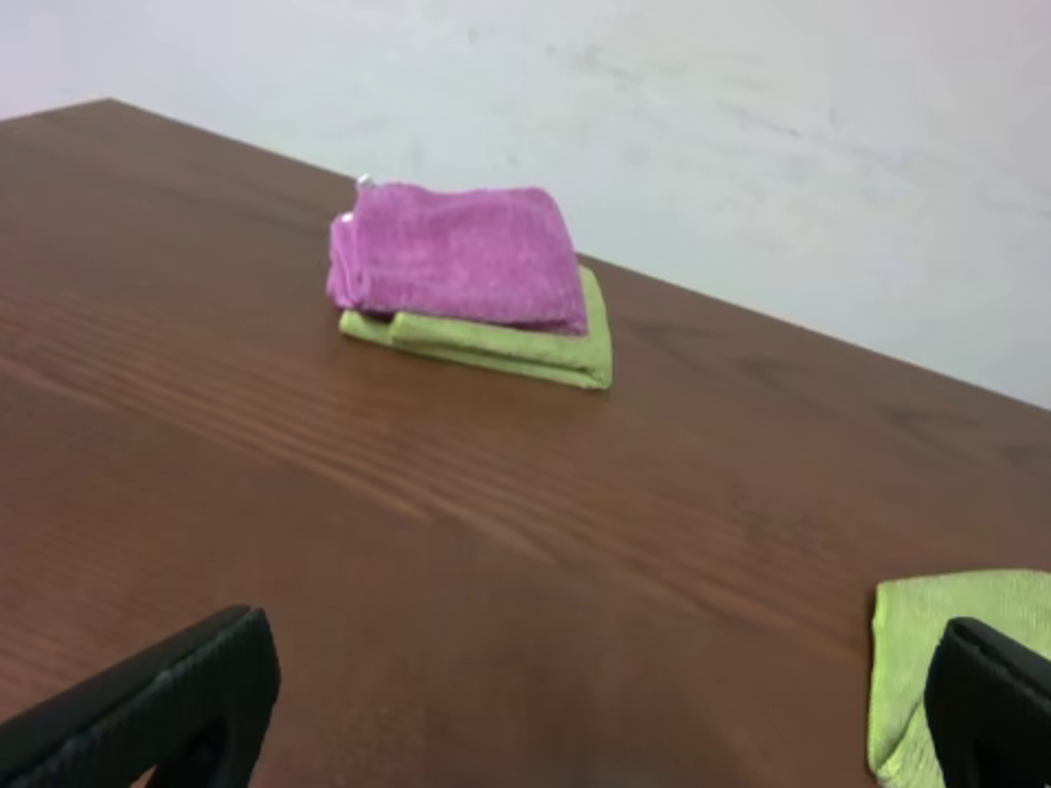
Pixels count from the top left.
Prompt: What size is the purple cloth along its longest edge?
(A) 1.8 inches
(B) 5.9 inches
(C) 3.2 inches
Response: B

